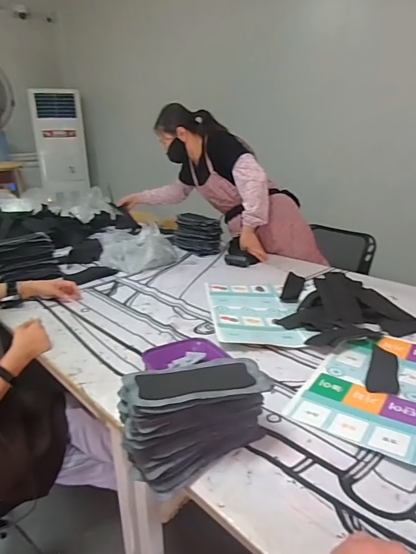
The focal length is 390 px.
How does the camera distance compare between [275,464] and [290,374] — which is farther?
[290,374]

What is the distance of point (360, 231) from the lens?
90.76 inches

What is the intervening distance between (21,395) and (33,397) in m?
0.04

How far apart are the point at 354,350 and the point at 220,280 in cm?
65.0

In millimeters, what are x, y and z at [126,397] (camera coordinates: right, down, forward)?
(-131, 195, 607)

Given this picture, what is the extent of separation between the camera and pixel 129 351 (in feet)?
3.38

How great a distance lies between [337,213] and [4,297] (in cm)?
197.7

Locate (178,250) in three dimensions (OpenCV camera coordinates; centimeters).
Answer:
(-15.1, -13.0, 198.5)

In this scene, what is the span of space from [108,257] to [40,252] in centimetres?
29.3

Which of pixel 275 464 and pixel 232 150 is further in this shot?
pixel 232 150

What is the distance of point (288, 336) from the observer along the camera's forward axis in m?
1.09

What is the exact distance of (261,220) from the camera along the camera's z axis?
1794mm

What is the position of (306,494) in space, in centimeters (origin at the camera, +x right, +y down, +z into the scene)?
(15.6, 34.4, 59.8)

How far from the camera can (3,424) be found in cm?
97.7

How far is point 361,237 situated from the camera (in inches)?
92.39

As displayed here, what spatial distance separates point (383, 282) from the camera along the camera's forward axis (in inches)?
61.21

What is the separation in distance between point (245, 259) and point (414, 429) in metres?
1.09

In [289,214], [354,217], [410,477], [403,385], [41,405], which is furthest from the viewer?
[354,217]

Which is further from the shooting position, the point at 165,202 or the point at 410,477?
the point at 165,202

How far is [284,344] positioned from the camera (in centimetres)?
105.0

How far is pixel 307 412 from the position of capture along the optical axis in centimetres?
78.3

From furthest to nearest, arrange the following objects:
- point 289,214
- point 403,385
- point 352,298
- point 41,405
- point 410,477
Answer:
point 289,214
point 352,298
point 41,405
point 403,385
point 410,477

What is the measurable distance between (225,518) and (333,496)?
0.576ft
